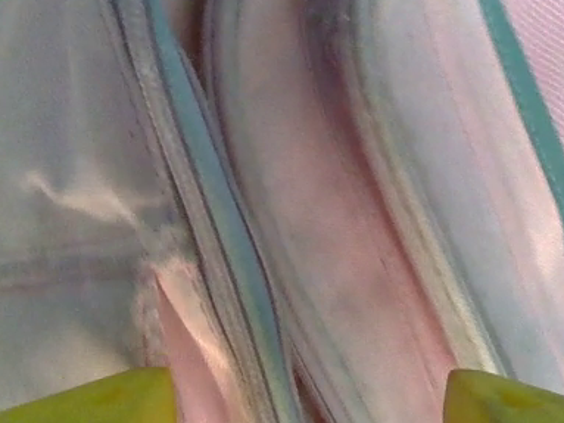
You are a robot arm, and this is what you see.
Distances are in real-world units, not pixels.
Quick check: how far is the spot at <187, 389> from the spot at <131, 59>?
57 millimeters
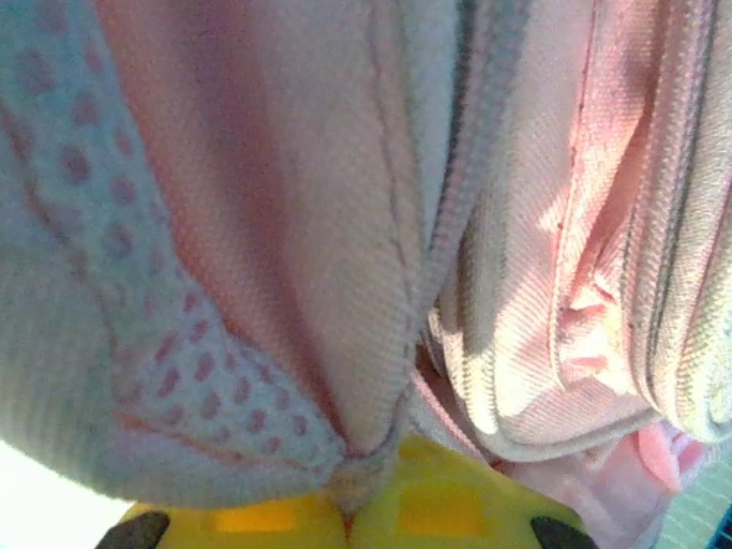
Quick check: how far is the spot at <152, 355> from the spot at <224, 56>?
34 millimeters
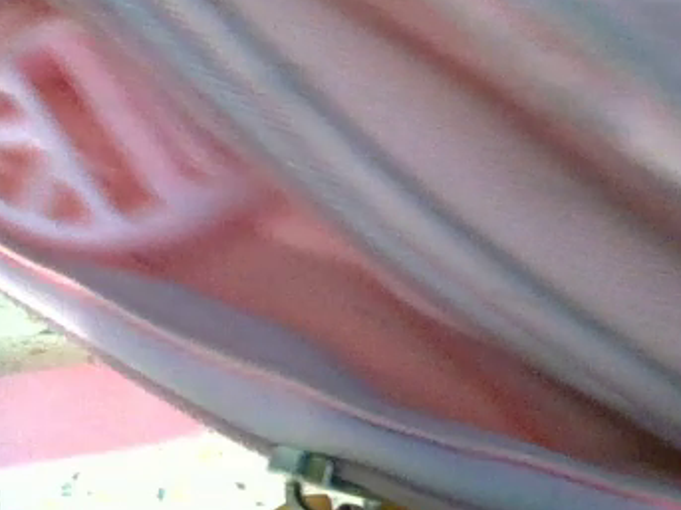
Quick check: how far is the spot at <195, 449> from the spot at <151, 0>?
99 millimeters
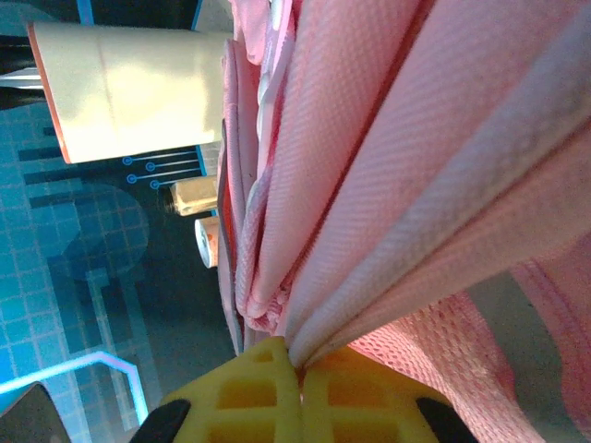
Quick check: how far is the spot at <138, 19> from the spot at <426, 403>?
687 millimeters
